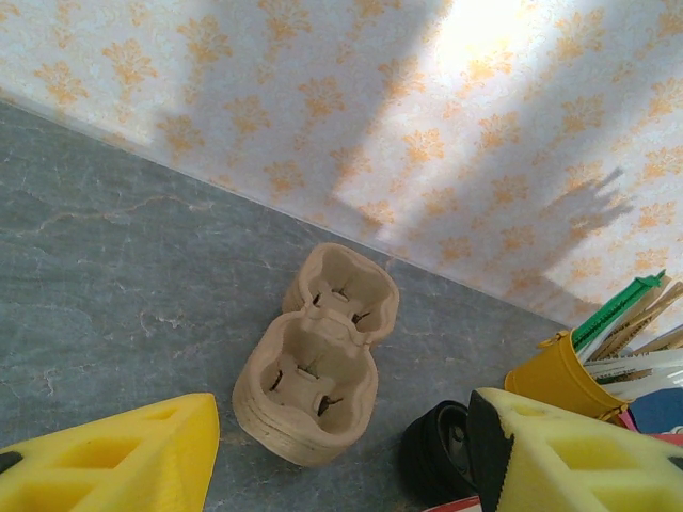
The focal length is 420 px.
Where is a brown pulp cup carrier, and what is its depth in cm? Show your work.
Location: (304, 392)
Endpoints: (269, 326), (377, 388)
Size in pixels = sqrt((377 - 269)**2 + (388 - 326)**2) = 125 px
Actual size ~ 10.5 cm
Depth = focal length * actual size / size in pixels = 420 * 10.5 / 125 = 35.3 cm
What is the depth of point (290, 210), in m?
0.598
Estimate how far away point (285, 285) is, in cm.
50.1
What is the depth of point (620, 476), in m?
0.058
